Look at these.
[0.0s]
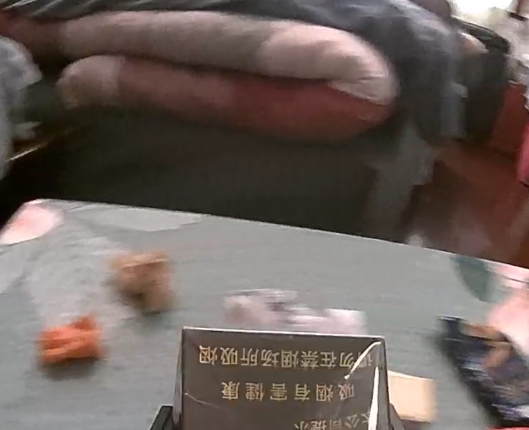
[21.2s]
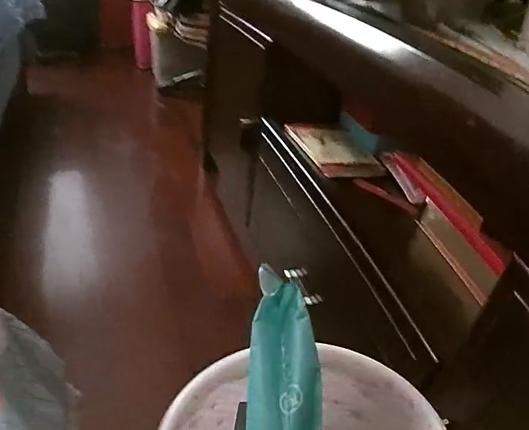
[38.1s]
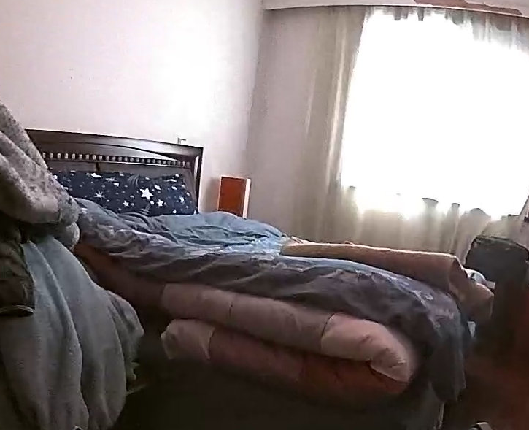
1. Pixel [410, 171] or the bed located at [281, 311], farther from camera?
pixel [410, 171]
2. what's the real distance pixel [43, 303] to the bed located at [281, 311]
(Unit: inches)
17.9 inches
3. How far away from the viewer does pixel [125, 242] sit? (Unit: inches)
46.1 inches
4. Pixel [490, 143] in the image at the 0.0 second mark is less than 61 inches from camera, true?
no
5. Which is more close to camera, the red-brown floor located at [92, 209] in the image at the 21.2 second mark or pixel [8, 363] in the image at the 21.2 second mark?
pixel [8, 363] in the image at the 21.2 second mark
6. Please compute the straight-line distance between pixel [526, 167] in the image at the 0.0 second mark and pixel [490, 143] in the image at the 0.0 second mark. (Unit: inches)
16.1 inches
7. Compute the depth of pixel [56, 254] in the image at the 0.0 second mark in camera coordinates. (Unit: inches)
14.0 inches
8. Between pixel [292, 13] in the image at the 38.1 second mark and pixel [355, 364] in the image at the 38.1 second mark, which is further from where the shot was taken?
pixel [292, 13] in the image at the 38.1 second mark
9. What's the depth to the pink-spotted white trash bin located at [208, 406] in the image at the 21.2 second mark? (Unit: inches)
12.8 inches
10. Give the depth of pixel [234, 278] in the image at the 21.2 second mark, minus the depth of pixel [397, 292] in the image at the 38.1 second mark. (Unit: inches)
10.6 inches
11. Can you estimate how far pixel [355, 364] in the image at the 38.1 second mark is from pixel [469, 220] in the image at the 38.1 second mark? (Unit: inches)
105.3 inches
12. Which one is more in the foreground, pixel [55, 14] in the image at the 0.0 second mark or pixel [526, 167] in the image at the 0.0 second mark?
pixel [55, 14] in the image at the 0.0 second mark
